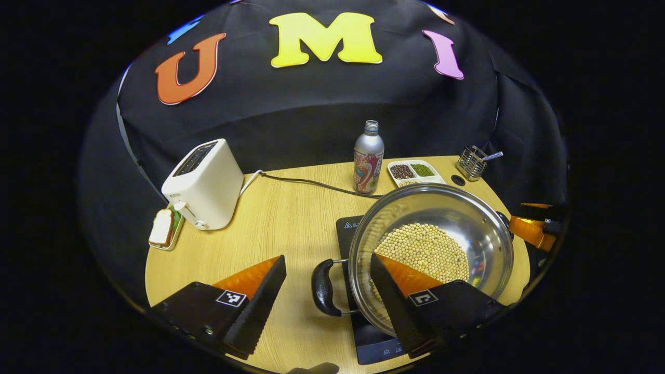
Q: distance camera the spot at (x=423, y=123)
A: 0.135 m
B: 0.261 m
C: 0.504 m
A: C
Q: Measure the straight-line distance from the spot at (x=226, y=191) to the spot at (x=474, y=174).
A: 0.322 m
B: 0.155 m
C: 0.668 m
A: C
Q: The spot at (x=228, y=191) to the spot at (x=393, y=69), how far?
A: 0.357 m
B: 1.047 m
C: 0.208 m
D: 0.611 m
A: D
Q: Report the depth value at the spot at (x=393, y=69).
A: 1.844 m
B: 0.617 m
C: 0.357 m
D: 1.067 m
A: C
